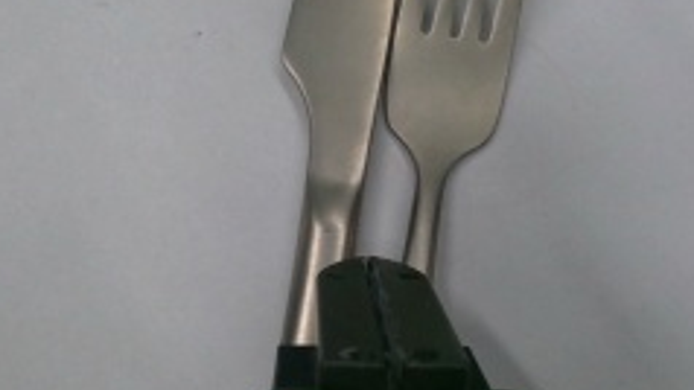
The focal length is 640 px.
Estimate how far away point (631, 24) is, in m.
0.128
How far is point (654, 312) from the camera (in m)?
0.115
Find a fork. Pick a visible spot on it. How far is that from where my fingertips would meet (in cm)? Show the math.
Where the fingertips would meet: pixel (353, 299), depth ≈ 11.2 cm
Fork: pixel (450, 56), depth ≈ 12.6 cm
Forward = object depth - fingertip depth = 12.6 - 11.2 = 1.4 cm
Right of the fingertips ≈ 2.1 cm
Down from the fingertips ≈ -4.8 cm
Total distance = sqrt(forward^2 + right^2 + down^2) = sqrt(1.4^2 + 2.1^2 + (-4.8)^2) = 5.4 cm
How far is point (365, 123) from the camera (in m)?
0.124
